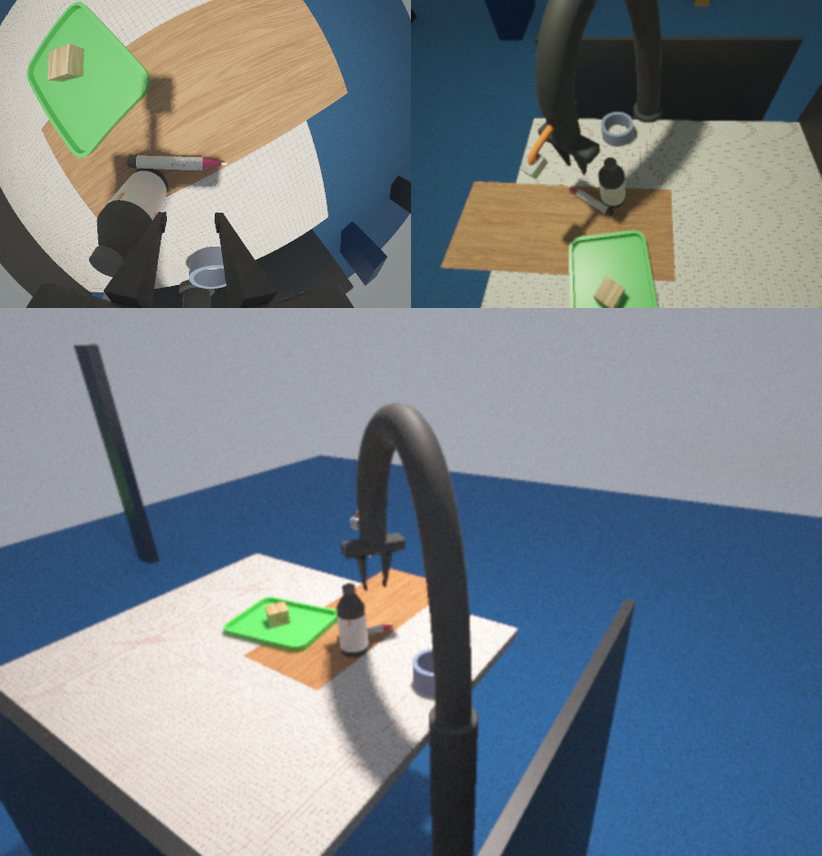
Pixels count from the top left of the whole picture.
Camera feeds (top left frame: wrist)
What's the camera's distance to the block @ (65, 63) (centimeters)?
15.5

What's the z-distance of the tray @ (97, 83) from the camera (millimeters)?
204

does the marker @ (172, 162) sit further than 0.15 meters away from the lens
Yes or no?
yes

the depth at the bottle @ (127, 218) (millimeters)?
139

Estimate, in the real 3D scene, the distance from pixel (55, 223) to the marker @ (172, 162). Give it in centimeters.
37.5

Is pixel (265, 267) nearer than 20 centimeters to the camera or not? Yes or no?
no

